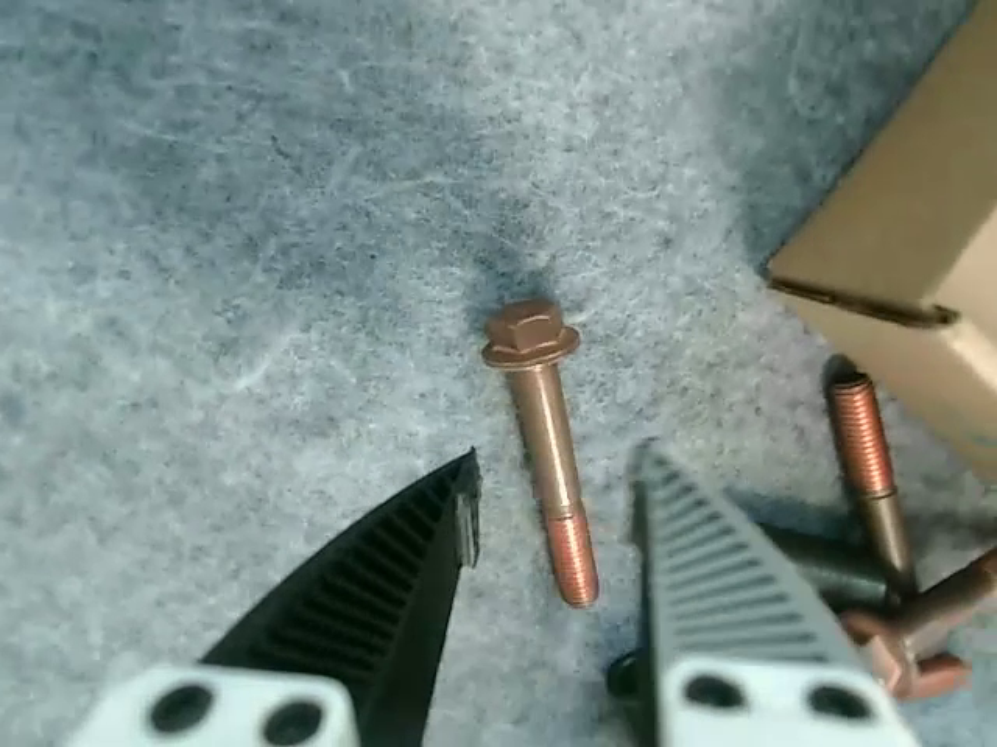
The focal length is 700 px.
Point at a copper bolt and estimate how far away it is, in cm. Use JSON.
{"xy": [860, 436], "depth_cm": 16.6}
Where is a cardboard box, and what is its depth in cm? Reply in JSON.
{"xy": [888, 271], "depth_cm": 12.1}
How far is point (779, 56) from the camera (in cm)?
14.9
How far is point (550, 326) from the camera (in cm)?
14.3
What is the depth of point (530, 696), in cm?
17.7
